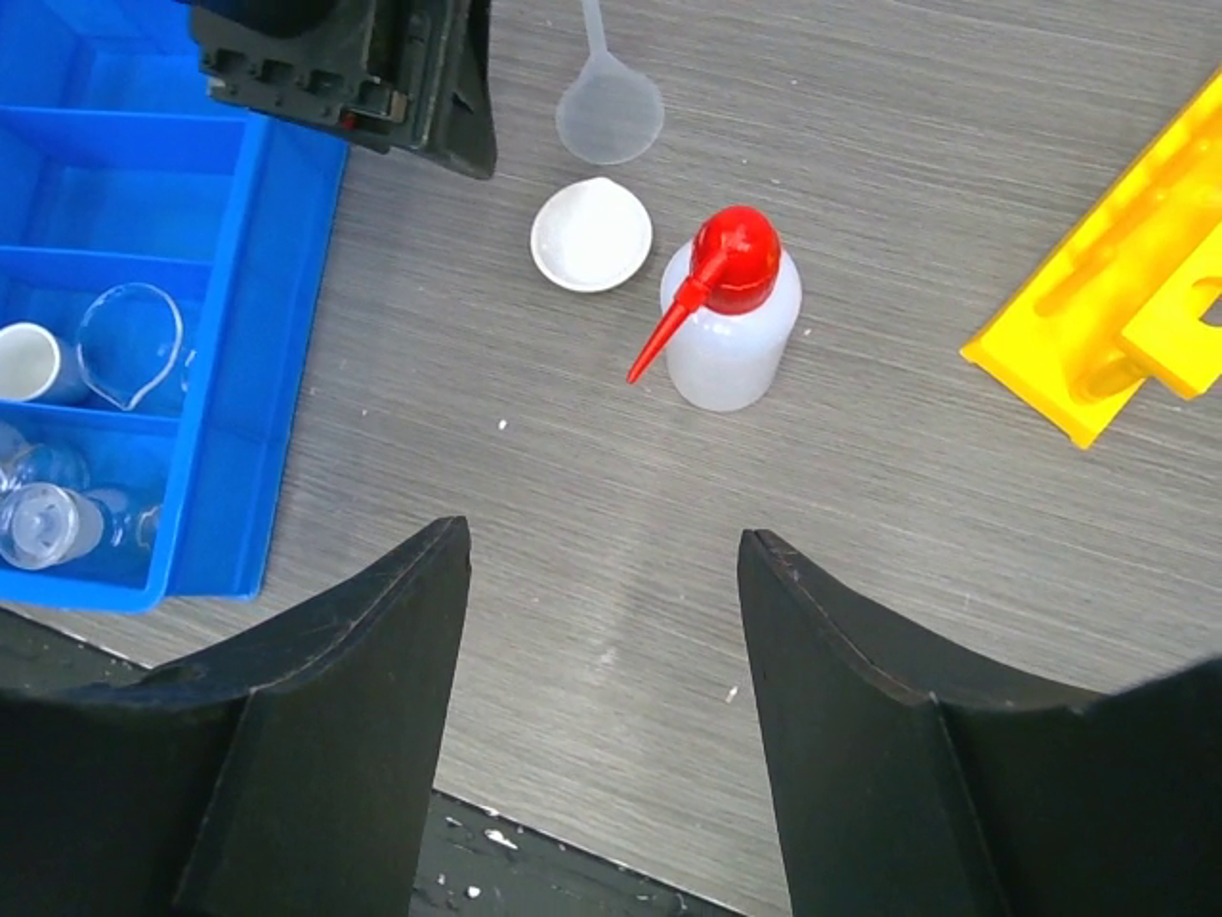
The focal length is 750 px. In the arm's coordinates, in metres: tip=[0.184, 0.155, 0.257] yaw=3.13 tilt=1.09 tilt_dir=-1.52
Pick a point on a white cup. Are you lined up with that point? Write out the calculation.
White cup: pixel (41, 367)
Going straight down, the gripper lands at: (668, 593)
Offset right in the image ≈ -0.337 m
Offset up in the image ≈ 0.119 m
Image right, in the arm's axes = (cos(yaw), sin(yaw)) = (cos(3.13), sin(3.13)) = (-1.000, 0.012)
Image up, in the arm's axes = (-sin(yaw), cos(yaw)) = (-0.012, -1.000)
Move = offset right × image right + offset up × image up = -0.337 × (-1.000, 0.012) + 0.119 × (-0.012, -1.000) = (0.336, -0.123) m
New position = tip + move = (0.184, 0.155) + (0.336, -0.123) = (0.520, 0.032) m
Distance to move = √(0.336² + (-0.123)²) = 0.358 m
Lined up (within 0.02 m)? 0.358 ≥ 0.02, so no
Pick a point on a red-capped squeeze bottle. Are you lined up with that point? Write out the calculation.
Red-capped squeeze bottle: pixel (732, 285)
Going straight down, the gripper lands at: (668, 593)
Offset right in the image ≈ 0.032 m
Offset up in the image ≈ 0.105 m
Image right, in the arm's axes = (cos(yaw), sin(yaw)) = (cos(3.13), sin(3.13)) = (-1.000, 0.012)
Image up, in the arm's axes = (-sin(yaw), cos(yaw)) = (-0.012, -1.000)
Move = offset right × image right + offset up × image up = 0.032 × (-1.000, 0.012) + 0.105 × (-0.012, -1.000) = (-0.033, -0.105) m
New position = tip + move = (0.184, 0.155) + (-0.033, -0.105) = (0.151, 0.050) m
Distance to move = √((-0.033)² + (-0.105)²) = 0.110 m
Lined up (within 0.02 m)? 0.110 ≥ 0.02, so no
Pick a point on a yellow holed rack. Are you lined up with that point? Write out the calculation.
Yellow holed rack: pixel (1079, 367)
Going straight down, the gripper lands at: (668, 593)
Offset right in the image ≈ 0.208 m
Offset up in the image ≈ 0.110 m
Image right, in the arm's axes = (cos(yaw), sin(yaw)) = (cos(3.13), sin(3.13)) = (-1.000, 0.012)
Image up, in the arm's axes = (-sin(yaw), cos(yaw)) = (-0.012, -1.000)
Move = offset right × image right + offset up × image up = 0.208 × (-1.000, 0.012) + 0.110 × (-0.012, -1.000) = (-0.209, -0.108) m
New position = tip + move = (0.184, 0.155) + (-0.209, -0.108) = (-0.025, 0.047) m
Distance to move = √((-0.209)² + (-0.108)²) = 0.235 m
Lined up (within 0.02 m)? 0.235 ≥ 0.02, so no
